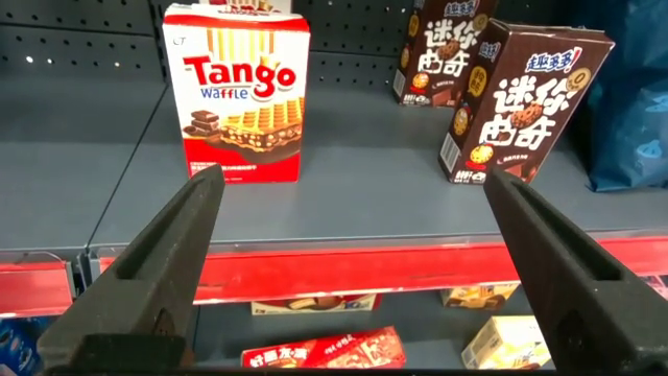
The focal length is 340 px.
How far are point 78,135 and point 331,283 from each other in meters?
0.281

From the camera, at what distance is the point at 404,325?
0.654 meters

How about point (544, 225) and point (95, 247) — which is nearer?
point (544, 225)

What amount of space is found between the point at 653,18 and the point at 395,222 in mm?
334

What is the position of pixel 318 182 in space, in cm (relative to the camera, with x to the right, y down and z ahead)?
(-1.2, -0.4, 31.4)

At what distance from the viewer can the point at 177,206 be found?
0.097 m

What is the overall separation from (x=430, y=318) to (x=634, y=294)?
0.658 metres

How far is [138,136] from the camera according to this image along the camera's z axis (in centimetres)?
33.6

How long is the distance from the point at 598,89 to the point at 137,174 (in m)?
0.494

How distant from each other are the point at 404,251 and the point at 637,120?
289 millimetres

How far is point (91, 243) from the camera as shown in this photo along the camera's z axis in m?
0.235

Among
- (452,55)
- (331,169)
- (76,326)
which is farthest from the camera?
(452,55)

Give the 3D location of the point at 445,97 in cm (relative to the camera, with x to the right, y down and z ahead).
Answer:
(15.6, -12.3, 46.6)

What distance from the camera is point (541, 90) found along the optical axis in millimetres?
281

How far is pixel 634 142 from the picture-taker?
34.2 cm

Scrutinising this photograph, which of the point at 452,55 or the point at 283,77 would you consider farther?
the point at 452,55

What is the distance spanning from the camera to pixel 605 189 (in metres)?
0.355

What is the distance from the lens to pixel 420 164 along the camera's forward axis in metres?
0.358

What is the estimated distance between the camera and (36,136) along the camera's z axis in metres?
0.317

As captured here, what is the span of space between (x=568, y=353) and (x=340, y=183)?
0.248 m

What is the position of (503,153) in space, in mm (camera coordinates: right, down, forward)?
(161, -32, 317)

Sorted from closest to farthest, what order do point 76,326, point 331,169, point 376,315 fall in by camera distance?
point 76,326 → point 331,169 → point 376,315

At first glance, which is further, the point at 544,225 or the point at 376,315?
the point at 376,315
